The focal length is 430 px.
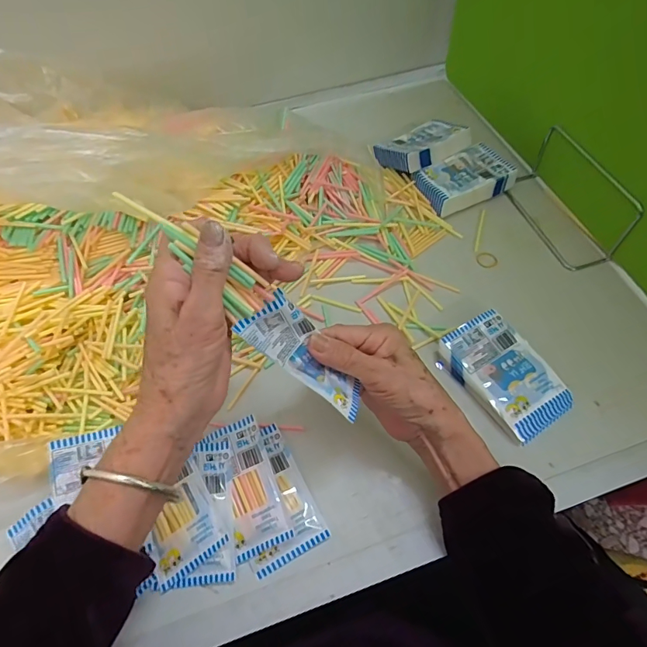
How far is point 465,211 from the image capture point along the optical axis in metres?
0.507

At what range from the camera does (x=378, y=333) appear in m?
0.328

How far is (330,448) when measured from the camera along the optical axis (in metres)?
0.382

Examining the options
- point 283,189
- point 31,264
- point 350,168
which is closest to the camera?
point 31,264

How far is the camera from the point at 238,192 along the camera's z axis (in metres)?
0.471

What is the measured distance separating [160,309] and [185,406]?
5.9 centimetres

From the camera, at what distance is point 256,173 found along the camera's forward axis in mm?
492

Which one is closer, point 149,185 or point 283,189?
point 149,185

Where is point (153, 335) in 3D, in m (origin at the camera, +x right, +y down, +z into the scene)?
(-0.097, 0.007, 0.248)

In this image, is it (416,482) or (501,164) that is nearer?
(416,482)

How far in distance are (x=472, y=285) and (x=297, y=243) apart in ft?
0.650

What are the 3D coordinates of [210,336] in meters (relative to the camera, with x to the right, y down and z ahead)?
(-0.065, 0.007, 0.248)

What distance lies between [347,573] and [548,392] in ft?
0.751

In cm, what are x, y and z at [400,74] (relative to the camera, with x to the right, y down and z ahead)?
(12.1, -39.1, 67.7)

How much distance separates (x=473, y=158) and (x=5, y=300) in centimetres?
53.3

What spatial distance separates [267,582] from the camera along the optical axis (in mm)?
333

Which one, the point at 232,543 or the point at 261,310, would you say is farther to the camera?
the point at 232,543

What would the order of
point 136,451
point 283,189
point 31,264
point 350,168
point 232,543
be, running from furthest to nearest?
1. point 350,168
2. point 283,189
3. point 31,264
4. point 232,543
5. point 136,451

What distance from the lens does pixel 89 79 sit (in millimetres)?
515

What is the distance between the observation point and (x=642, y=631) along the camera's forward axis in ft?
0.880

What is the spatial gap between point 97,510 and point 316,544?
0.171 m

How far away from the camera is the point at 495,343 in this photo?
408 millimetres

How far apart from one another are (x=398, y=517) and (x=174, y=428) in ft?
0.669
